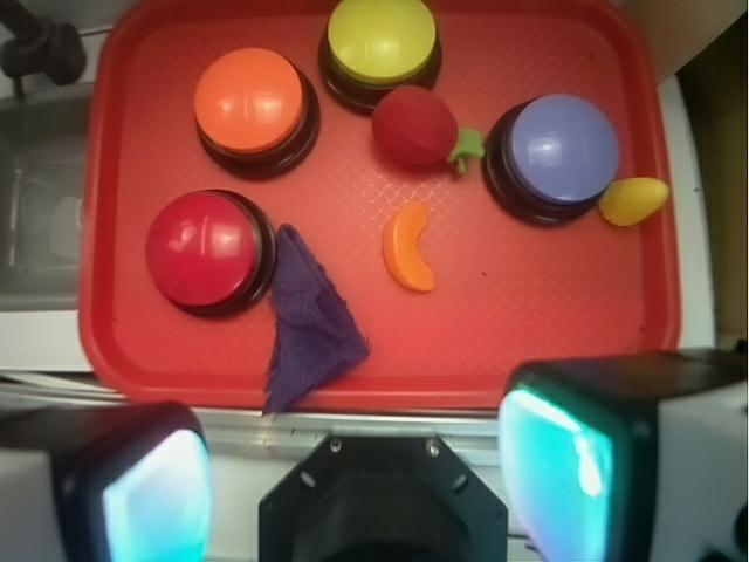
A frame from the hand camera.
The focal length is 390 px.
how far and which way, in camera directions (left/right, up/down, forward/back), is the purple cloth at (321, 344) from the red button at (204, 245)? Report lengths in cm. 7.0 centimetres right; 6.1 centimetres down; 1.2 centimetres forward.
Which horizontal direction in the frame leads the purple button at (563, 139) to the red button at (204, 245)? Left.
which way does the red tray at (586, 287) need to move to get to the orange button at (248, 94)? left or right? Left.
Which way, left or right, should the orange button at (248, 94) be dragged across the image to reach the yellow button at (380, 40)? Right.
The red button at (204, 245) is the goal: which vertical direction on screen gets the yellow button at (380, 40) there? Down.
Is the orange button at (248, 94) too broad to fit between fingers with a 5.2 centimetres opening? Yep.
